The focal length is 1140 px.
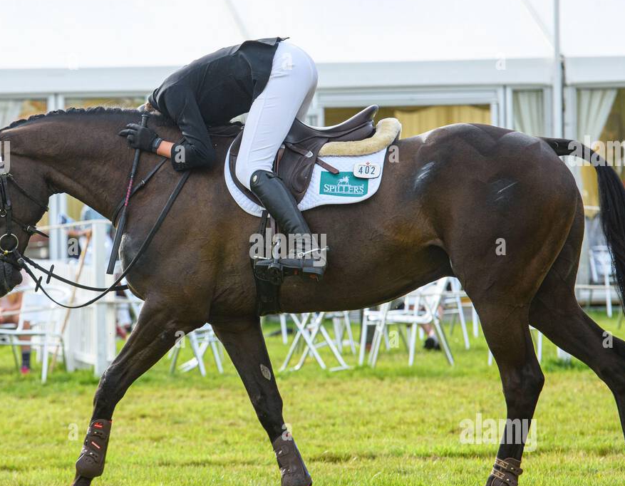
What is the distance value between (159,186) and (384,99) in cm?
1099

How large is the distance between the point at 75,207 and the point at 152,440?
9.70 m

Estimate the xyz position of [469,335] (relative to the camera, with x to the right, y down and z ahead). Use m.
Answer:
(2.06, 1.22, 14.93)

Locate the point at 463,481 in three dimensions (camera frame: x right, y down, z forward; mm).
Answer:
(870, 1373, 6544)

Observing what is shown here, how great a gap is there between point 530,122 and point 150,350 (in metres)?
11.9

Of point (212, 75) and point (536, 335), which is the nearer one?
point (212, 75)

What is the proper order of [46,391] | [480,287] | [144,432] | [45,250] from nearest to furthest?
1. [480,287]
2. [144,432]
3. [46,391]
4. [45,250]

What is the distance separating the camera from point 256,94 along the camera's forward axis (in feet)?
19.9

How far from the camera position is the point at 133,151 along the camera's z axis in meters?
6.22

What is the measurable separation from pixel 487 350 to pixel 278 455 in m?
7.37

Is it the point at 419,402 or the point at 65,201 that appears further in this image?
the point at 65,201

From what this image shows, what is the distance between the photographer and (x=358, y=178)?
19.4ft

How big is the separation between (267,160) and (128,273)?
3.16ft

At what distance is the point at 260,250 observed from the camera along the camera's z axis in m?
5.90

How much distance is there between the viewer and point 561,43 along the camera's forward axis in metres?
16.6

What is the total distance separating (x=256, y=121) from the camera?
5.96 metres

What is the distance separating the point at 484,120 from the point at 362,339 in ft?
18.6

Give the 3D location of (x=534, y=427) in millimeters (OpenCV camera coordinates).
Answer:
(1558, 1301, 8012)

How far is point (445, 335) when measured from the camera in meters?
14.9

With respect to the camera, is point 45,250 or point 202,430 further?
point 45,250

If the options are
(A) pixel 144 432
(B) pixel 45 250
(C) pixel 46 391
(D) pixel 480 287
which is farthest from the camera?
(B) pixel 45 250

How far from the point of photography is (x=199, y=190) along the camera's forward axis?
6052 mm

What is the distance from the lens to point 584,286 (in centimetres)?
1165
